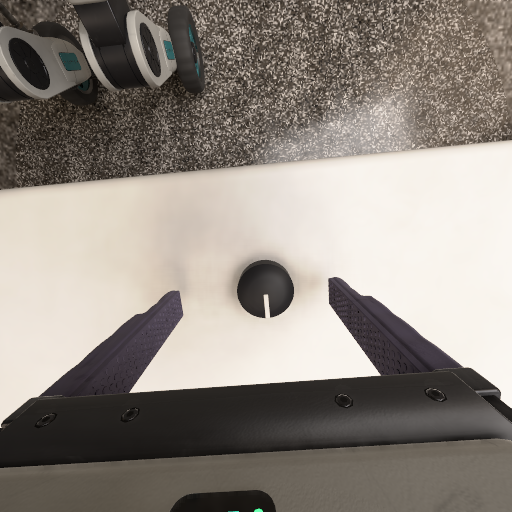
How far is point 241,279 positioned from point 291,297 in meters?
0.05

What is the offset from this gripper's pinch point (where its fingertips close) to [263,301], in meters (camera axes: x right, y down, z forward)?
(0.008, 0.004, 0.003)

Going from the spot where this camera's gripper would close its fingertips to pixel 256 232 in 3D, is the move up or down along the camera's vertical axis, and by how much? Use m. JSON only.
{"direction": "up", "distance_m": 0.058}

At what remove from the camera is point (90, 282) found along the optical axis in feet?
0.77

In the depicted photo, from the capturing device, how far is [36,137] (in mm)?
903

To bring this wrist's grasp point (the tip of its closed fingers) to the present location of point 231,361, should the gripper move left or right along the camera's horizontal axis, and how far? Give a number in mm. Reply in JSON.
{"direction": "left", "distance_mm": 24}

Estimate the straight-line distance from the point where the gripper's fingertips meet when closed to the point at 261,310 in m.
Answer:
0.01

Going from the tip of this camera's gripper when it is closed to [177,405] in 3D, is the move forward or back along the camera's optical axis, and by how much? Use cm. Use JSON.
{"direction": "back", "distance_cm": 13.9}

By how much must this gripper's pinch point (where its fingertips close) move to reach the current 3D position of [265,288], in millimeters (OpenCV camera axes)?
(10, -7, 1)

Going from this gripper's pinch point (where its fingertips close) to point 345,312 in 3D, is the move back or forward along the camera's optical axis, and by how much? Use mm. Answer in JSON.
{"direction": "back", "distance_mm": 44}

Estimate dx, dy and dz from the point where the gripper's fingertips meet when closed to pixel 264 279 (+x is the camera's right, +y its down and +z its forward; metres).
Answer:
(0.009, -0.015, -0.001)

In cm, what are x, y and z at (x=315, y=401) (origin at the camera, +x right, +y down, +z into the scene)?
(1.6, 3.9, 6.4)

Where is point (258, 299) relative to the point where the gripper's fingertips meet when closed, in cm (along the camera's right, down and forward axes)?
(0.4, 0.3, 0.3)

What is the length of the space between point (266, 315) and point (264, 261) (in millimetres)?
49

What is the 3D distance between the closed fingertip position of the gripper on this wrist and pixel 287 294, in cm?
3.0

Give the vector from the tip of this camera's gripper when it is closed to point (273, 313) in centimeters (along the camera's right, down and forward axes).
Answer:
(1.7, 1.6, 0.8)

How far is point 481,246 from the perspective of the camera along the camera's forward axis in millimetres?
221

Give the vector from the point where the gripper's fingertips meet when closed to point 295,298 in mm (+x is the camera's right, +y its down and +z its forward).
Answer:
(41, 6, 28)

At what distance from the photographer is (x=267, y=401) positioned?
0.07 metres

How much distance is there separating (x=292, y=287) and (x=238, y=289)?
0.05m
